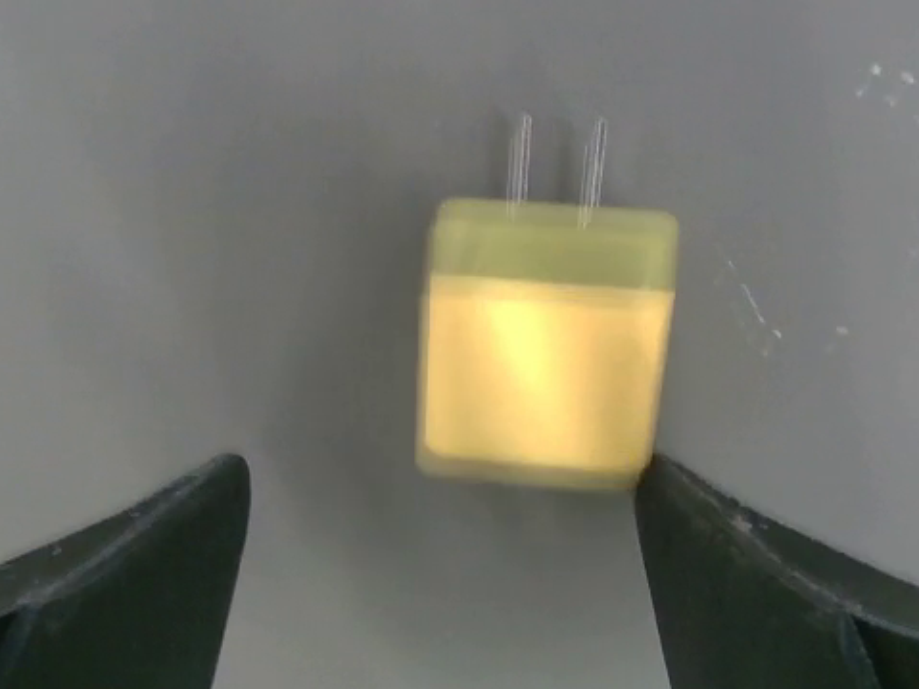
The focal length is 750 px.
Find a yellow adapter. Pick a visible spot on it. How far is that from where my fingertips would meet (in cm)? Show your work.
Where the fingertips would meet: pixel (441, 469), depth: about 14.9 cm
Yellow adapter: pixel (547, 352), depth: about 12.8 cm
Forward = object depth - fingertip depth = 12.8 - 14.9 = -2.1 cm
Right of the fingertips: about 1.9 cm
Down from the fingertips: about -2.3 cm
Distance = sqrt(forward^2 + right^2 + down^2) = sqrt((-2.1)^2 + 1.9^2 + (-2.3)^2) = 3.6 cm
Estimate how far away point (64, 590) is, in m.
0.08
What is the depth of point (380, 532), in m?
0.16
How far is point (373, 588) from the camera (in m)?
0.16
